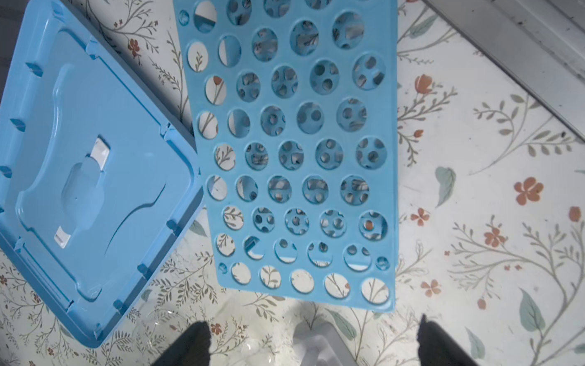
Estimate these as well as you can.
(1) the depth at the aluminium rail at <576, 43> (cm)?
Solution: Roughly 15.7 centimetres.
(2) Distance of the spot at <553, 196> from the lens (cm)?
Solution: Maybe 16.4 centimetres.
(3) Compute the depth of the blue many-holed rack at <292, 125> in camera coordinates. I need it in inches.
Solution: It's roughly 6.3 inches from the lens.
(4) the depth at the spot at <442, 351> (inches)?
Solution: It's roughly 3.1 inches from the lens.
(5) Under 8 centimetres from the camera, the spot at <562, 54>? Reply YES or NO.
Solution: NO
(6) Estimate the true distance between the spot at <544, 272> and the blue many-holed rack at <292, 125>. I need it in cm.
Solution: I'd say 19.2 centimetres.
